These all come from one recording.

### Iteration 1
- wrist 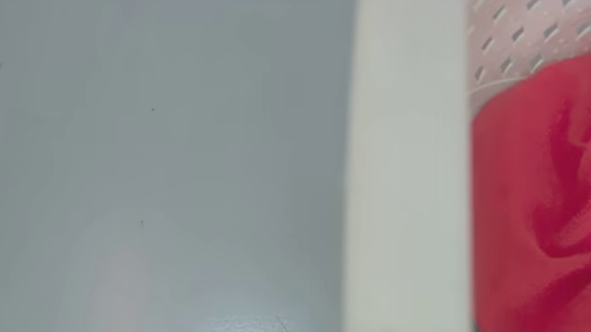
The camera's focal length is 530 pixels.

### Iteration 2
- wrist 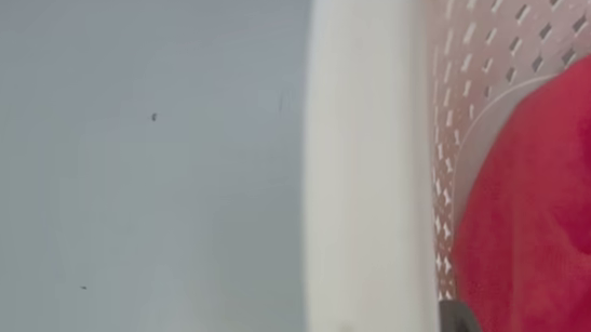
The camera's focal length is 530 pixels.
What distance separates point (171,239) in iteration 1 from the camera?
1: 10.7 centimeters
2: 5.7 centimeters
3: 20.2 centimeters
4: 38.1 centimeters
3

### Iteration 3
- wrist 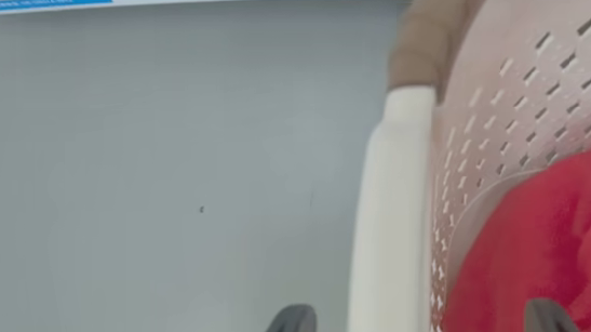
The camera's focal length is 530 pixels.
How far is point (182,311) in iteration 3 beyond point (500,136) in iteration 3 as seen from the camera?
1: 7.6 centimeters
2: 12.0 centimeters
1
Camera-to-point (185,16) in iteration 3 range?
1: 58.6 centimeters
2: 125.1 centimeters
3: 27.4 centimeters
3
